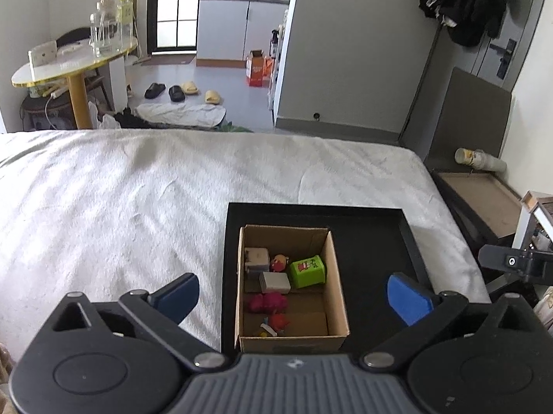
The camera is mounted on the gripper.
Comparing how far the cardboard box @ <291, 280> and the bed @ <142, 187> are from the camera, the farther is the bed.
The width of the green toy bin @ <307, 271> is 63 millimeters.
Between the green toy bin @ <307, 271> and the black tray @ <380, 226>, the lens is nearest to the green toy bin.
